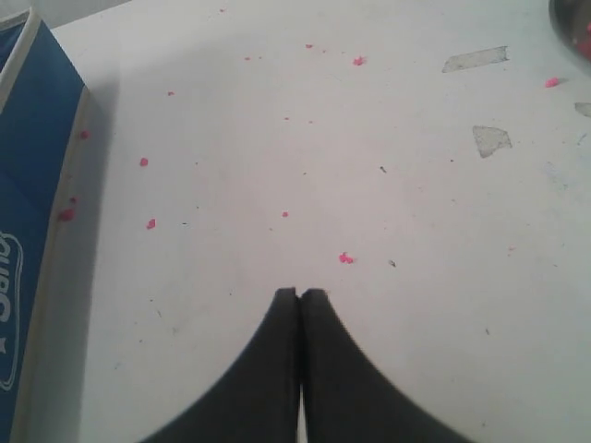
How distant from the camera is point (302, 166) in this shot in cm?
31.5

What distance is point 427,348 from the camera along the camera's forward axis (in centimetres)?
21.3

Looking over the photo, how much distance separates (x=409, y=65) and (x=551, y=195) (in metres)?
0.163

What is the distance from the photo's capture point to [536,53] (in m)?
0.338

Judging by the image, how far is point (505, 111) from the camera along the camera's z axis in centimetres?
30.5

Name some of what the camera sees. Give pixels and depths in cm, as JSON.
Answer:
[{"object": "blue box", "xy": [27, 222], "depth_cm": 29.6}]

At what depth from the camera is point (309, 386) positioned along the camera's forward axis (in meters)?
0.077

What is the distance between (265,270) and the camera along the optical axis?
0.263m

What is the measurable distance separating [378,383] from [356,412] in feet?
0.033

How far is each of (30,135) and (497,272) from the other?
0.319 m

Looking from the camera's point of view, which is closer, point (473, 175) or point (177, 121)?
point (473, 175)

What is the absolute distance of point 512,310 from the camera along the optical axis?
0.215 m

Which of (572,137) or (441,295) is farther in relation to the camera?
(572,137)

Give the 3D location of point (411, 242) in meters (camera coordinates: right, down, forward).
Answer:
(0.065, 0.023, 0.253)

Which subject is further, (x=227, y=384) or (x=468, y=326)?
(x=468, y=326)

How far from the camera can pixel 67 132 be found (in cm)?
39.4

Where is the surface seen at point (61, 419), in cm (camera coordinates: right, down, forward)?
(-11.8, 11.1, 23.3)

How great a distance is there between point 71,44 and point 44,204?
1.059ft
